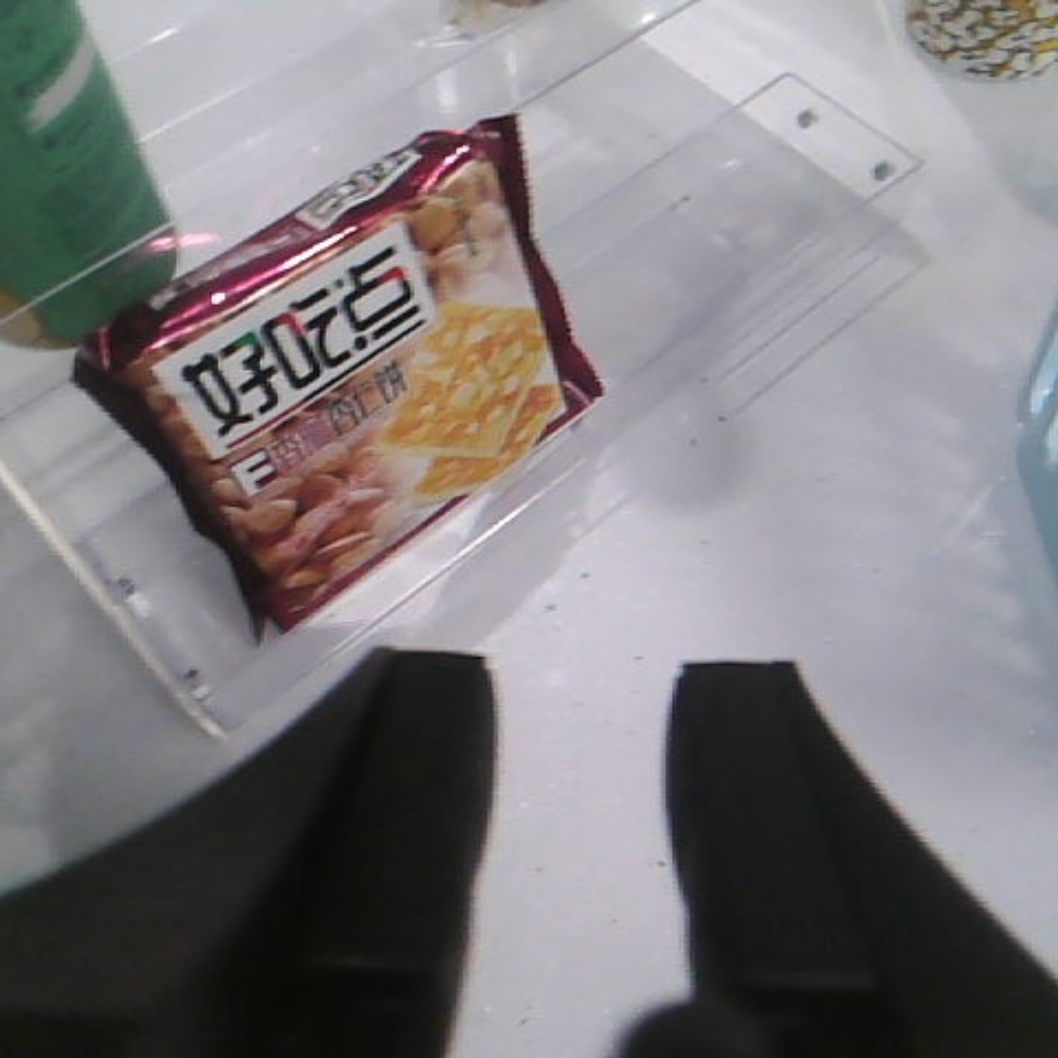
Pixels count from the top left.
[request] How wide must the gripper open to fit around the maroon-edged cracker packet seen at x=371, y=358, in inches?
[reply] roughly 5.3 inches
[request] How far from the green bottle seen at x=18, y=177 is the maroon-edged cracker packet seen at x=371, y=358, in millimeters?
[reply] Just about 101 millimeters.
